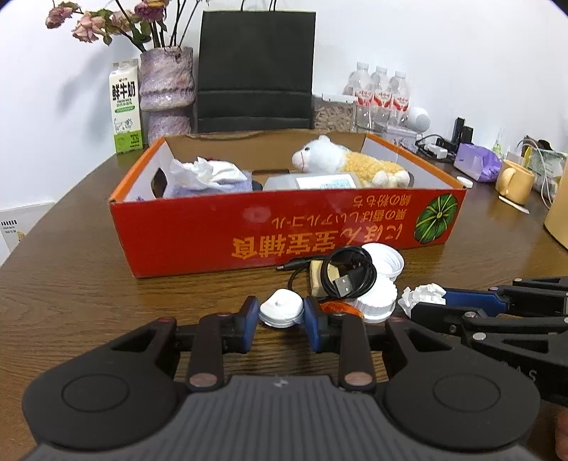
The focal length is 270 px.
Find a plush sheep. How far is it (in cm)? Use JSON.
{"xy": [348, 161], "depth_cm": 26.4}
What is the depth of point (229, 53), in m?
0.468
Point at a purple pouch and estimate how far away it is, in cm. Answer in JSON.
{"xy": [476, 164], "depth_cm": 50.4}
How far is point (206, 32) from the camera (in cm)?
43.1
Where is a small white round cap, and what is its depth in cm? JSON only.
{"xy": [280, 312], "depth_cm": 15.2}
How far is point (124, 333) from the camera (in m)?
0.155
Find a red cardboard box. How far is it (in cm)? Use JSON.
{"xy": [248, 233], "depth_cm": 19.6}
